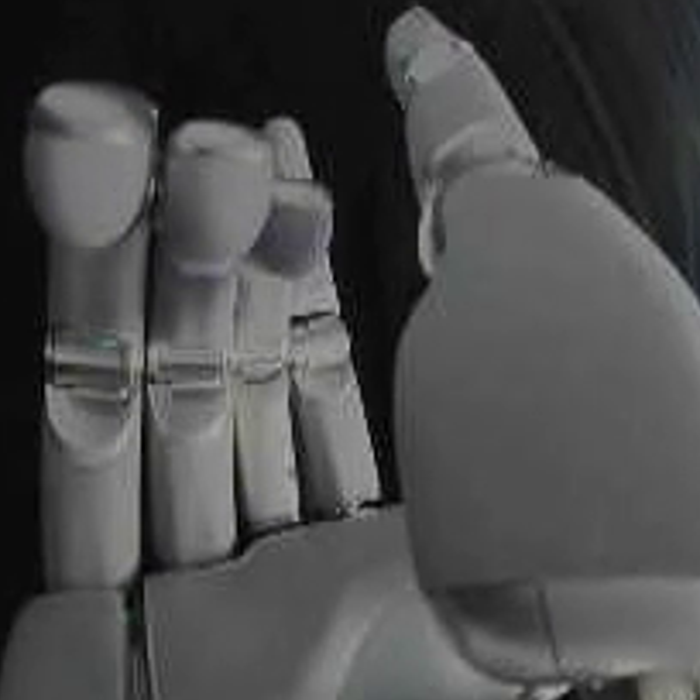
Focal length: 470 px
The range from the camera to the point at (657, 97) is 43.1 in.
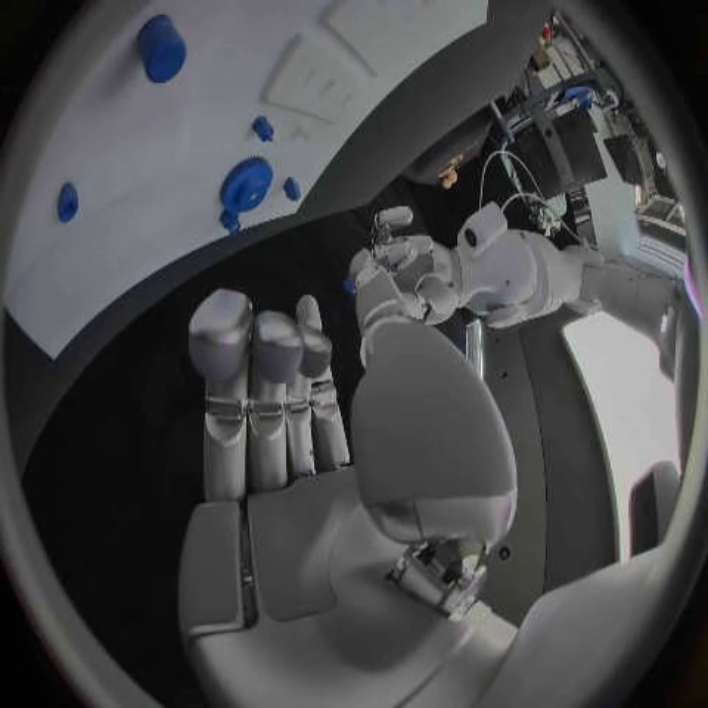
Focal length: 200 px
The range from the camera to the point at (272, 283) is 29.3 in.
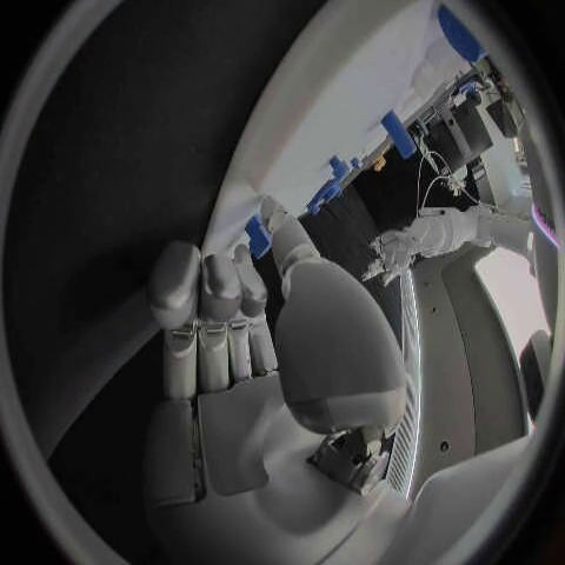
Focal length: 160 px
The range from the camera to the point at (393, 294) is 74.1 in.
